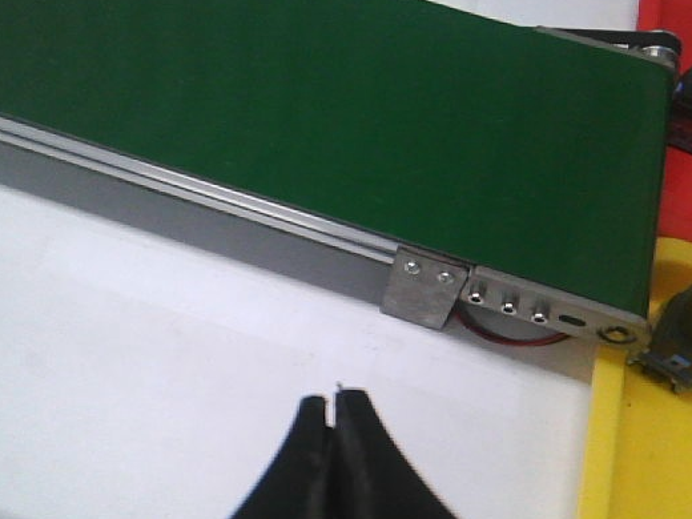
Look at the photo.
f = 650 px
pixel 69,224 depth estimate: 36.1 centimeters
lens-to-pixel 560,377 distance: 34.1 centimeters
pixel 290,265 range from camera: 36.0 centimeters
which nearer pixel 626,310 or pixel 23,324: pixel 626,310
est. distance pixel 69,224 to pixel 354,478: 32.1 centimeters
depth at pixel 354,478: 8.5 centimeters
